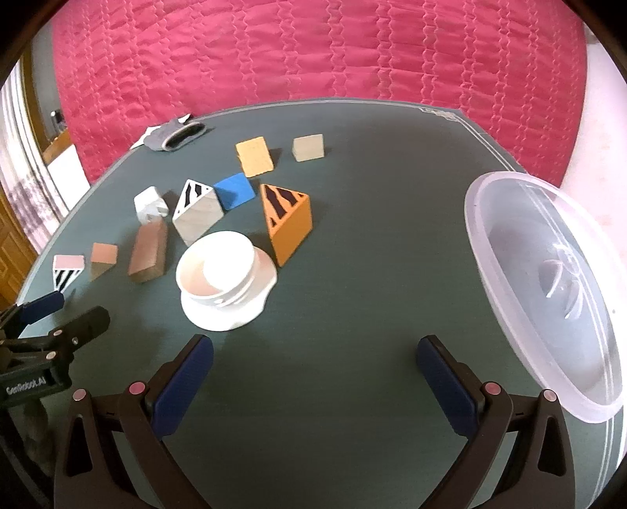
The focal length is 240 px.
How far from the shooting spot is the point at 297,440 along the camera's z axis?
0.089 meters

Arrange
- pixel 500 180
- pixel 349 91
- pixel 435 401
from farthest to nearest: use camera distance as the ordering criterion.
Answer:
pixel 349 91, pixel 500 180, pixel 435 401

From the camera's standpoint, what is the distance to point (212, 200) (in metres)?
0.173

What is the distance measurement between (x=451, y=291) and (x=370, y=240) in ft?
0.209

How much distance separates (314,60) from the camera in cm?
37.2

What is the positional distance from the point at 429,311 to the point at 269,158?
0.204 meters

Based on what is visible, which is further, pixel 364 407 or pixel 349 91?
pixel 349 91

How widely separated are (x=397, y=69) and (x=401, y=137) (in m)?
0.268

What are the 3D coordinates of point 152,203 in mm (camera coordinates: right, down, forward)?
(-152, -58, 186)

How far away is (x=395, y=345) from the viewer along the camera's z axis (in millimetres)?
115

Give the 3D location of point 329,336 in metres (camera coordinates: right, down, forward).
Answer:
(0.008, 0.037, 0.122)

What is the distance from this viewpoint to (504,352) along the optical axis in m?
0.101

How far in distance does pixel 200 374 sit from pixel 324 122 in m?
0.356

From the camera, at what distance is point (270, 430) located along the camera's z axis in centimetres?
9.2

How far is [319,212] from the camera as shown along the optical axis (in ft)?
0.601

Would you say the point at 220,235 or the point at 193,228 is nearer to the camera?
the point at 220,235

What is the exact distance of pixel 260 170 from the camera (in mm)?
228

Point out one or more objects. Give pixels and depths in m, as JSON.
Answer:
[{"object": "plug", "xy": [149, 201], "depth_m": 0.185}, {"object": "cups", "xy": [220, 274], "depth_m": 0.135}, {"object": "table", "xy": [352, 274], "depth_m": 0.145}, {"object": "quilt", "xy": [313, 58], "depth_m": 0.368}]
